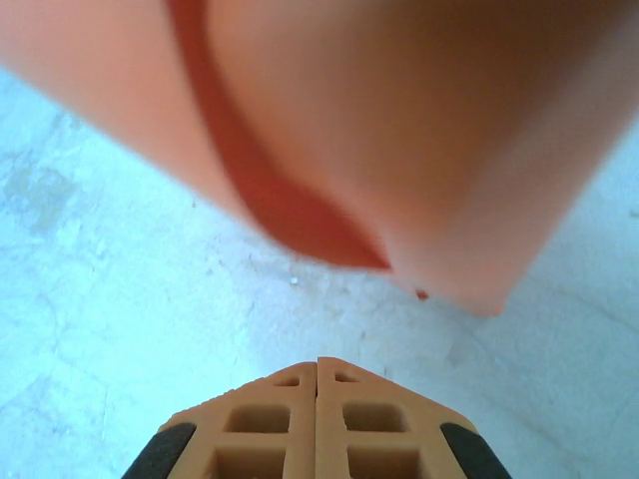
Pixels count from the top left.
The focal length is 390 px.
How far does the point at (77,332) lie from the point of view of this shot? Answer: 20.6 centimetres
Quick one: the point at (74,202) nearer the lens than the point at (102,373)? Answer: nope
Estimate depth: the point at (218,392). Answer: 16.9 centimetres
The point at (71,184) or the point at (300,272): which one is nearer the camera? Answer: the point at (300,272)
From the camera's point of view, is the point at (243,282) more than 30 centimetres away? Answer: nope
